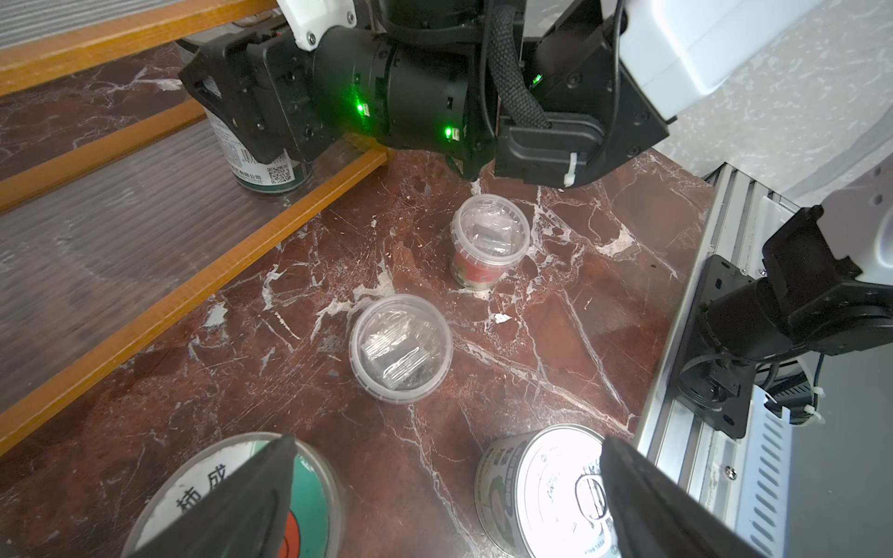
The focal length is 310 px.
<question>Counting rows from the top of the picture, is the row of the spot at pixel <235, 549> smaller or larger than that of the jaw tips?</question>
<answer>larger</answer>
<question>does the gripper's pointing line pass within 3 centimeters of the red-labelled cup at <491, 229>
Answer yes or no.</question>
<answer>no</answer>
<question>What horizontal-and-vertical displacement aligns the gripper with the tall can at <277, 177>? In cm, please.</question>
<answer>left: 15.6 centimeters, up: 3.4 centimeters</answer>
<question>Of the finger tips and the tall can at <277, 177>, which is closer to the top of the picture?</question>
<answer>the tall can at <277, 177></answer>
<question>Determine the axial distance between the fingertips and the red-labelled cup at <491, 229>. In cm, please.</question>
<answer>approximately 20.1 centimeters</answer>
